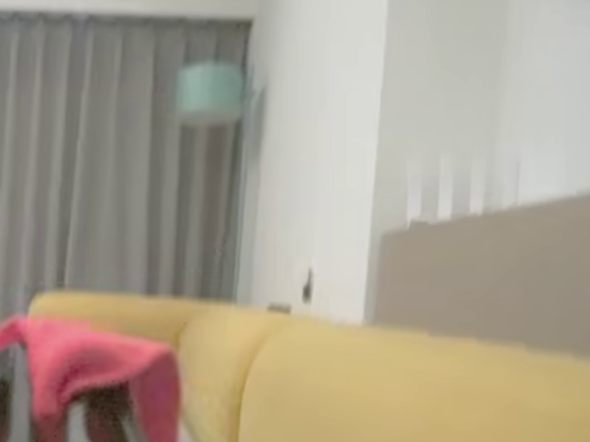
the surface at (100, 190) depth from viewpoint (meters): 3.7
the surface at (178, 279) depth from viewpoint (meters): 3.8
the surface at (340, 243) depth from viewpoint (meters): 2.2
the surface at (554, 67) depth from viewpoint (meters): 1.8
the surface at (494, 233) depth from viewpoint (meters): 1.4
